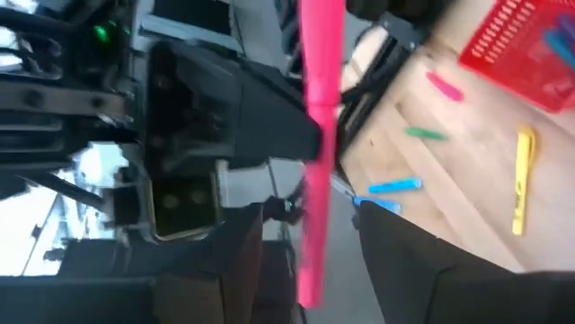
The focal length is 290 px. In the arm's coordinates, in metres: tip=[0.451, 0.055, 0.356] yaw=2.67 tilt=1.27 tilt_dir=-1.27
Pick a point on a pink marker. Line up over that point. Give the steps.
Pink marker: pixel (318, 30)
Going straight down, the gripper lands at: (312, 213)
Error right in the picture ≈ 0.035 m
Error up in the picture ≈ 0.052 m
Picture right, in the arm's axes = (cos(yaw), sin(yaw)) = (cos(2.67), sin(2.67)) = (-0.891, 0.454)
Picture up, in the arm's axes = (-sin(yaw), cos(yaw)) = (-0.454, -0.891)
Move = error right · picture right + error up · picture up = 0.035 · (-0.891, 0.454) + 0.052 · (-0.454, -0.891) = (-0.055, -0.030) m
Target = tip + move = (0.451, 0.055) + (-0.055, -0.030) = (0.396, 0.025) m
Length of the move = √((-0.055)² + (-0.030)²) = 0.063 m
Lined up before moving (within 0.02 m)? 0.063 ≥ 0.02, so no
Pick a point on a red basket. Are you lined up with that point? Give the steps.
Red basket: pixel (508, 54)
Going straight down, the gripper lands at: (312, 213)
Error right in the picture ≈ -0.062 m, after correcting for the viewing angle (in raw pixels, the point is right of the landing spot)
Error up in the picture ≈ 0.267 m
Picture right, in the arm's axes = (cos(yaw), sin(yaw)) = (cos(2.67), sin(2.67)) = (-0.891, 0.454)
Picture up, in the arm's axes = (-sin(yaw), cos(yaw)) = (-0.454, -0.891)
Move = error right · picture right + error up · picture up = -0.062 · (-0.891, 0.454) + 0.267 · (-0.454, -0.891) = (-0.066, -0.266) m
Target = tip + move = (0.451, 0.055) + (-0.066, -0.266) = (0.385, -0.211) m
Length of the move = √((-0.066)² + (-0.266)²) = 0.274 m
Lined up (within 0.02 m)? 0.274 ≥ 0.02, so no
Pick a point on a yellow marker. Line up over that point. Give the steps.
Yellow marker: pixel (526, 144)
Going straight down, the gripper lands at: (312, 213)
Error right in the picture ≈ -0.078 m, after correcting for the viewing angle (in raw pixels, the point is right of the landing spot)
Error up in the picture ≈ 0.137 m
Picture right, in the arm's axes = (cos(yaw), sin(yaw)) = (cos(2.67), sin(2.67)) = (-0.891, 0.454)
Picture up, in the arm's axes = (-sin(yaw), cos(yaw)) = (-0.454, -0.891)
Move = error right · picture right + error up · picture up = -0.078 · (-0.891, 0.454) + 0.137 · (-0.454, -0.891) = (0.007, -0.157) m
Target = tip + move = (0.451, 0.055) + (0.007, -0.157) = (0.458, -0.102) m
Length of the move = √(0.007² + (-0.157)²) = 0.157 m
Lined up before moving (within 0.02 m)? 0.157 ≥ 0.02, so no
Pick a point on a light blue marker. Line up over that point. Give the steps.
Light blue marker: pixel (411, 184)
Going straight down, the gripper lands at: (312, 213)
Error right in the picture ≈ -0.255 m, after correcting for the viewing angle (in raw pixels, the point is right of the landing spot)
Error up in the picture ≈ 0.138 m
Picture right, in the arm's axes = (cos(yaw), sin(yaw)) = (cos(2.67), sin(2.67)) = (-0.891, 0.454)
Picture up, in the arm's axes = (-sin(yaw), cos(yaw)) = (-0.454, -0.891)
Move = error right · picture right + error up · picture up = -0.255 · (-0.891, 0.454) + 0.138 · (-0.454, -0.891) = (0.165, -0.239) m
Target = tip + move = (0.451, 0.055) + (0.165, -0.239) = (0.616, -0.184) m
Length of the move = √(0.165² + (-0.239)²) = 0.290 m
Lined up before moving (within 0.02 m)? 0.290 ≥ 0.02, so no
